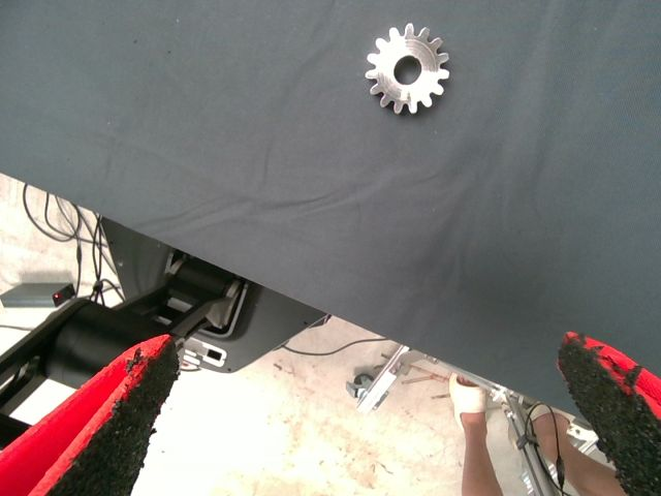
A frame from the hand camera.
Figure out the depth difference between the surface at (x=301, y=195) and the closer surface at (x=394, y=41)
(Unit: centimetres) 5.8 centimetres.
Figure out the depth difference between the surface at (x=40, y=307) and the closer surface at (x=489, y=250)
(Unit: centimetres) 114.2 centimetres.
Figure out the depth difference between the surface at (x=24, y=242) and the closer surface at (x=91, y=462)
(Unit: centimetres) 138.3 centimetres.
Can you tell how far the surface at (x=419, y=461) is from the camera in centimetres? 160.7 centimetres.
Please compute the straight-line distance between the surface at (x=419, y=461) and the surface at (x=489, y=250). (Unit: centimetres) 158.9 centimetres.
